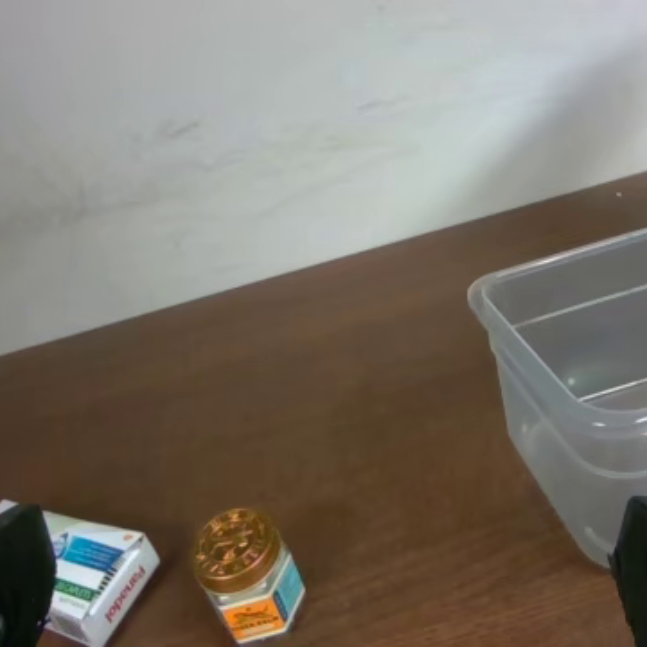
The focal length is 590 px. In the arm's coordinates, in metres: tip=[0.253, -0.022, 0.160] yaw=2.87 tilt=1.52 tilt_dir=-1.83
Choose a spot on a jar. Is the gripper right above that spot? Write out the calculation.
Jar: pixel (243, 559)
Where the gripper would land: below the picture
Error right in the picture ≈ -0.069 m
Error up in the picture ≈ 0.104 m
Picture right, in the arm's axes = (cos(yaw), sin(yaw)) = (cos(2.87), sin(2.87)) = (-0.963, 0.268)
Picture up, in the arm's axes = (-sin(yaw), cos(yaw)) = (-0.268, -0.963)
Move = error right · picture right + error up · picture up = -0.069 · (-0.963, 0.268) + 0.104 · (-0.268, -0.963) = (0.039, -0.119) m
New position = tip + move = (0.253, -0.022) + (0.039, -0.119) = (0.292, -0.141) m
Distance to move = √(0.039² + (-0.119)²) = 0.125 m
Lined up (within 0.02 m)? 0.125 ≥ 0.02, so no
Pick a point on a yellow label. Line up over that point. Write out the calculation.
Yellow label: pixel (252, 619)
Where the gripper would land: below the picture
Error right in the picture ≈ -0.075 m
Error up in the picture ≈ 0.097 m
Picture right, in the arm's axes = (cos(yaw), sin(yaw)) = (cos(2.87), sin(2.87)) = (-0.963, 0.268)
Picture up, in the arm's axes = (-sin(yaw), cos(yaw)) = (-0.268, -0.963)
Move = error right · picture right + error up · picture up = -0.075 · (-0.963, 0.268) + 0.097 · (-0.268, -0.963) = (0.046, -0.114) m
New position = tip + move = (0.253, -0.022) + (0.046, -0.114) = (0.299, -0.136) m
Distance to move = √(0.046² + (-0.114)²) = 0.123 m
Lined up before the move (within 0.02 m)? 0.123 ≥ 0.02, so no
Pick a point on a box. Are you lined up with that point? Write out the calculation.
Box: pixel (105, 554)
Where the gripper would land: below the picture
Error right in the picture ≈ -0.157 m
Error up in the picture ≈ 0.138 m
Picture right, in the arm's axes = (cos(yaw), sin(yaw)) = (cos(2.87), sin(2.87)) = (-0.963, 0.268)
Picture up, in the arm's axes = (-sin(yaw), cos(yaw)) = (-0.268, -0.963)
Move = error right · picture right + error up · picture up = -0.157 · (-0.963, 0.268) + 0.138 · (-0.268, -0.963) = (0.114, -0.175) m
New position = tip + move = (0.253, -0.022) + (0.114, -0.175) = (0.367, -0.197) m
Distance to move = √(0.114² + (-0.175)²) = 0.209 m
Lined up (within 0.02 m)? 0.209 ≥ 0.02, so no
